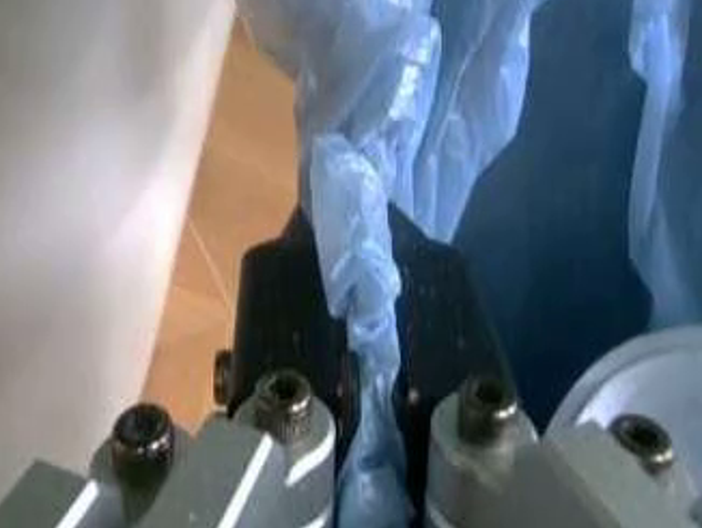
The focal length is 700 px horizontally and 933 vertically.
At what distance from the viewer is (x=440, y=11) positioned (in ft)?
0.431

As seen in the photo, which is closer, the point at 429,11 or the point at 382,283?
the point at 382,283

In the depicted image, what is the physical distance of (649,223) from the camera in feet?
0.735

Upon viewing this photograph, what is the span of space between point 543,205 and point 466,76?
0.088 m

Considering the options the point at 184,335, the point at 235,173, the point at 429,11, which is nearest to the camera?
the point at 429,11

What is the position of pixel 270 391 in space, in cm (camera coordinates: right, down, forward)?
(-1.1, 1.3, 9.5)

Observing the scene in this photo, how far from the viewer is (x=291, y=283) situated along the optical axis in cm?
11.4

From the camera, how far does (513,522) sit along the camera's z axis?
0.282 ft

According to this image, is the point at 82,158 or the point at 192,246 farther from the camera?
the point at 192,246

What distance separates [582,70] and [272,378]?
12.7cm

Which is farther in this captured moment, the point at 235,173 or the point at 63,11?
the point at 235,173

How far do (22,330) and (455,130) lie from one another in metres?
0.238

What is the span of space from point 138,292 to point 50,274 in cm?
6.5

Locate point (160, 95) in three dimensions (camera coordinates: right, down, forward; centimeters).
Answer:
(-8.1, -5.3, 28.8)

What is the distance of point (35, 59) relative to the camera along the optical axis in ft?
0.753

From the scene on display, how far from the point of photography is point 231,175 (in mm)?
684

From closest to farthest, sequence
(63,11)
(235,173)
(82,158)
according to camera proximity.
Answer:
(63,11) → (82,158) → (235,173)

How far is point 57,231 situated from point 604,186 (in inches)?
8.25

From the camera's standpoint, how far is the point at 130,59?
0.260m

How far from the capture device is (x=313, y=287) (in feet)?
0.371

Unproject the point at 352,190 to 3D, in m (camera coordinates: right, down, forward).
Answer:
(0.000, -0.008, 0.107)

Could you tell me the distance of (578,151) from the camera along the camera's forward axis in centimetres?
20.6

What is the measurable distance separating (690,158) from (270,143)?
0.556 metres
